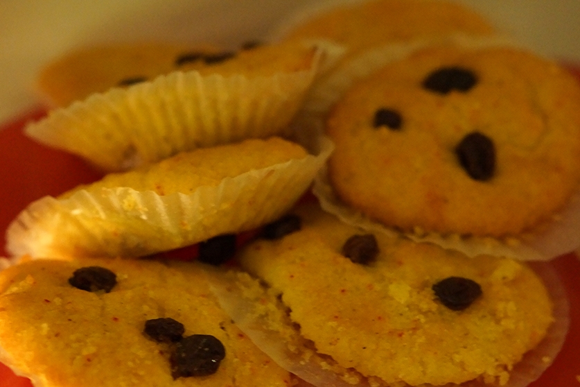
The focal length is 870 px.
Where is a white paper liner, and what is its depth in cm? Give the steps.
Position in the image: (159, 213)
Endpoints: (6, 246), (311, 182)
Size in the image = sqrt((311 - 6)^2 + (246 - 182)^2) = 312 px
Real size ≈ 6.6 cm
Depth = focal length * real size / size in the image = 870 * 6.6 / 312 = 18.4 cm
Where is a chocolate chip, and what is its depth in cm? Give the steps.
Position in the image: (197, 356)
Endpoints: (171, 367), (223, 345)
Size in the image = sqrt((223 - 171)^2 + (367 - 345)^2) = 56 px
Real size ≈ 1.1 cm
Depth = focal length * real size / size in the image = 870 * 1.1 / 56 = 17.1 cm
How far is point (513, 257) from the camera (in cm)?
19.1
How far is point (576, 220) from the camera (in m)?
0.20
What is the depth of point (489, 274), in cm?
18.6
